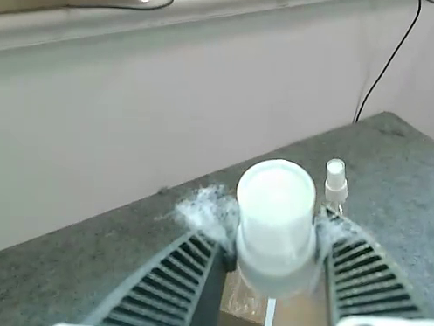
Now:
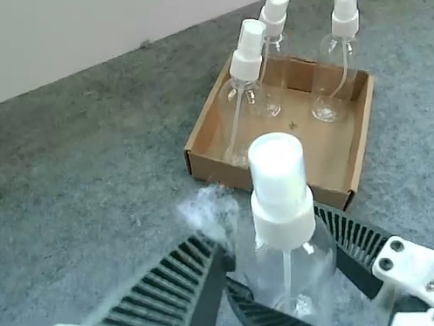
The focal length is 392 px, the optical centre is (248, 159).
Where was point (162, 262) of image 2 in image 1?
on the gripper
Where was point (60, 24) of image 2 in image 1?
[94, 176]
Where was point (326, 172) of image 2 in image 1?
[323, 323]
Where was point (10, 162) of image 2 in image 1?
[30, 300]
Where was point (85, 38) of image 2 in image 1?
[112, 186]
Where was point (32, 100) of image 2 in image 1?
[57, 239]
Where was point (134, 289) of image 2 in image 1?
on the gripper
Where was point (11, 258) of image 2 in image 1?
out of view
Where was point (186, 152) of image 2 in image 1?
hidden
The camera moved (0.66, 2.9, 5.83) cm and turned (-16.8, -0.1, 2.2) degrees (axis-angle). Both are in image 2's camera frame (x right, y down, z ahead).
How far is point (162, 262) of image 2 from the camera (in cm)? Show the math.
Same point in image 1: it moves with the camera, so can't triangulate
Depth ≈ 10.4 cm
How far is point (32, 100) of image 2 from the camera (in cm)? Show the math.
Same point in image 1: (57, 239)
Lens distortion: small
Corrected for the turn = (57, 239) rotated by (16.8, 0.1, -2.2) degrees = (62, 130)
Disparity in x = 62 - 32 = 30 px
Pixels from centre = 62 - 248 = -186 px
Depth = (focal length × move right - pixels from centre × move ahead) / disparity = (392 × 0.66 - (-186) × 5.83) / 30 = (258.72 - (-1084.38)) / 30 = 1343.1 / 30 = 44.8 cm
